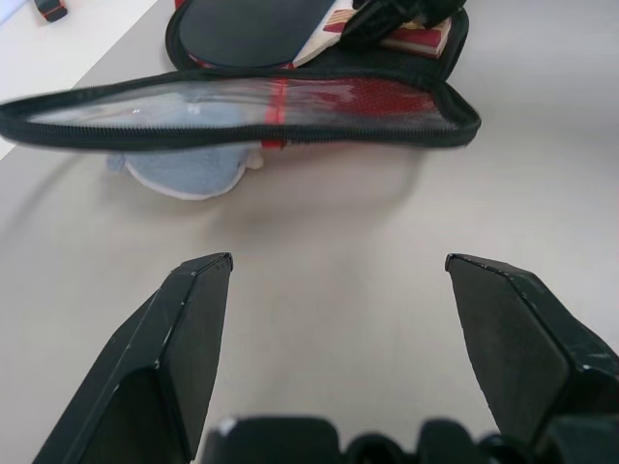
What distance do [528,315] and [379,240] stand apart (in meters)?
0.147

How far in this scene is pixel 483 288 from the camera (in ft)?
0.280

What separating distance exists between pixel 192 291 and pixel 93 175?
253 mm

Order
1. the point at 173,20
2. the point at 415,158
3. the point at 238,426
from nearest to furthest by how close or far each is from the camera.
the point at 238,426, the point at 415,158, the point at 173,20

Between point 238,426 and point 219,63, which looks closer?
point 238,426

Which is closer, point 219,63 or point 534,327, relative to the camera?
point 534,327

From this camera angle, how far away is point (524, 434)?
6.7 cm

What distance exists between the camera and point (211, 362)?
81mm

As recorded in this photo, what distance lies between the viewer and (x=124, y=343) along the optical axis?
0.202 feet

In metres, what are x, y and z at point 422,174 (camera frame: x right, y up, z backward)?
(0.070, 0.037, -0.237)

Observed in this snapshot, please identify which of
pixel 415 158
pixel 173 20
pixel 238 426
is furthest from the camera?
pixel 173 20

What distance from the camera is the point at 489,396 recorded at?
0.257 feet

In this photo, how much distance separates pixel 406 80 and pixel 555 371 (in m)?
0.232

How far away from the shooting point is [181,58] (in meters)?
0.329

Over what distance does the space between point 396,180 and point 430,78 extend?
75 millimetres

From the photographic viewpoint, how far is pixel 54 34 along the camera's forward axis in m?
0.436

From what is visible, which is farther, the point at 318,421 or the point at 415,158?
the point at 415,158

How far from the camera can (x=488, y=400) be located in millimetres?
79

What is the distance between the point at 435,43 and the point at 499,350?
0.833 feet

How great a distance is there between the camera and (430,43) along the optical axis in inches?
10.61

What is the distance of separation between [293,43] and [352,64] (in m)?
0.059

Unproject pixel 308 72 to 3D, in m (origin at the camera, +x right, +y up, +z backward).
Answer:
(-0.001, 0.115, -0.272)

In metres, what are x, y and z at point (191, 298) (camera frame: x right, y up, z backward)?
(-0.022, -0.012, -0.071)
